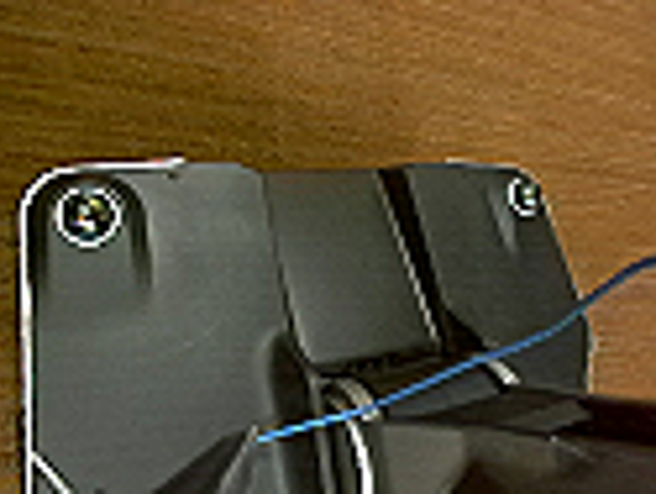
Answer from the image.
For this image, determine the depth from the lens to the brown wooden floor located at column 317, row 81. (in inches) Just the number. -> 31.2
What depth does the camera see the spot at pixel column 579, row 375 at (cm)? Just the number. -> 61.6
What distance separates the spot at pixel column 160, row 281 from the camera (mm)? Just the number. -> 445
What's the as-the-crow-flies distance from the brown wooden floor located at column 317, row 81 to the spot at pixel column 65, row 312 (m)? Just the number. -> 0.550
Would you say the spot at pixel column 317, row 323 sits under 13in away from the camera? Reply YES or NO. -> NO
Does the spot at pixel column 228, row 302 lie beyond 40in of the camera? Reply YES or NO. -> NO
